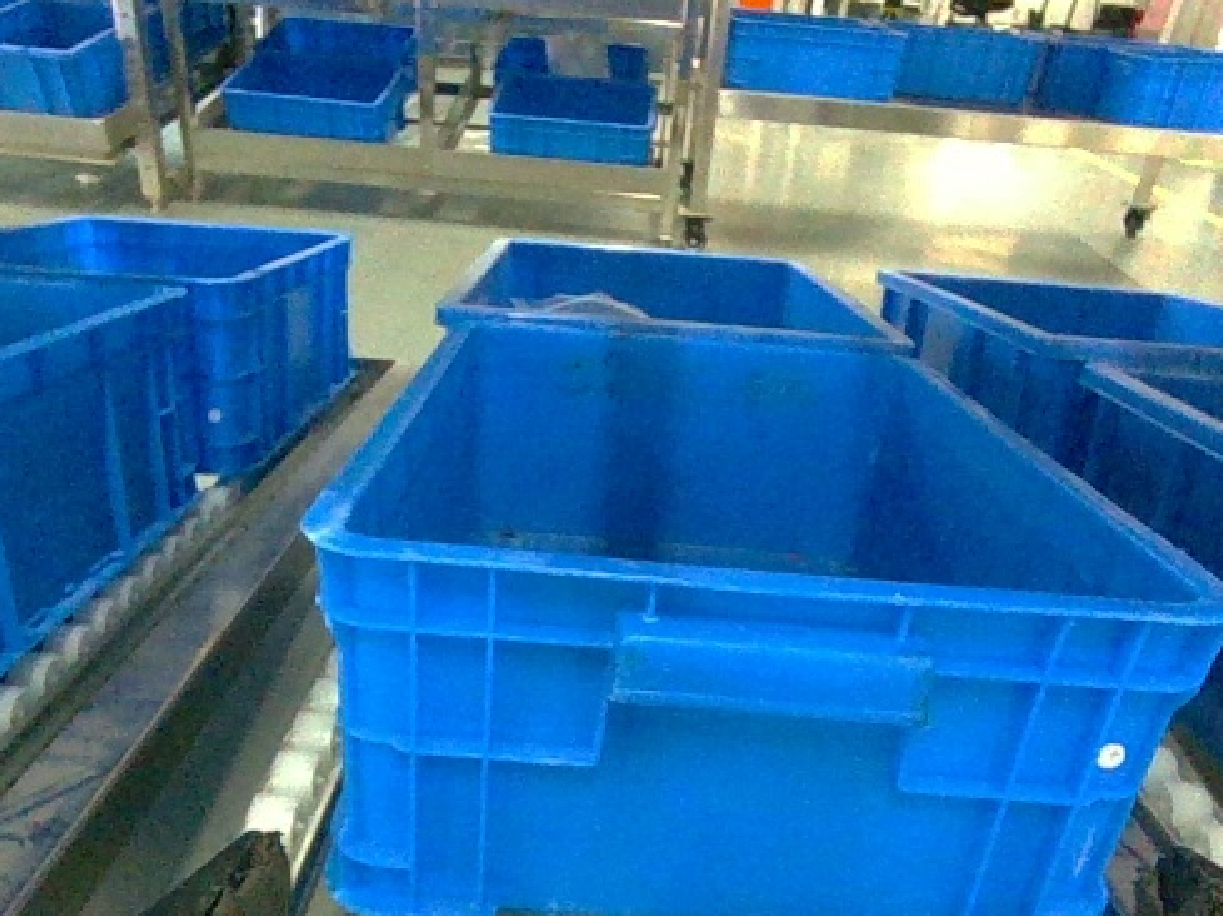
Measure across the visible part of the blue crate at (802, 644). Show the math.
Actual span ≈ 29.2 cm
Opposite edges: (327, 609), (1205, 674)
Apparent span = √((1205 − 327)² + (674 − 609)²) = 880 px
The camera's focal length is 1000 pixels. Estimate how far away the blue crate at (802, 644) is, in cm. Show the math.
Depth = focal length × actual span / apparent span = 1000 × 29.2 / 880 = 33.2 cm
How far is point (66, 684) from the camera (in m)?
0.54
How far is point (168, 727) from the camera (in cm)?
50.1
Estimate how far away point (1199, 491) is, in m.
0.61
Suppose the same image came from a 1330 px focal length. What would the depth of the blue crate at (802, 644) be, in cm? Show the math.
Depth = focal length × actual span / apparent span = 1330 × 29.2 / 880 = 44.1 cm
